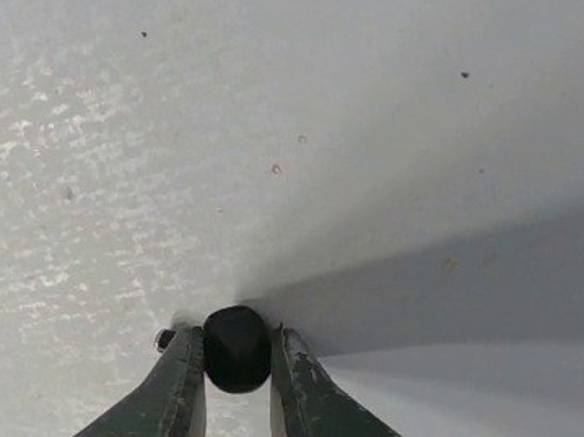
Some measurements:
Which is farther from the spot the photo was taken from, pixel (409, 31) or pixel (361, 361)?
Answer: pixel (361, 361)
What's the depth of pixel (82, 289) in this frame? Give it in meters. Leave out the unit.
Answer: 0.171
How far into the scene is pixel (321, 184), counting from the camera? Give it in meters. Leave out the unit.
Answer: 0.132
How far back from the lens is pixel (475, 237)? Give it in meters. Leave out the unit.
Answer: 0.123
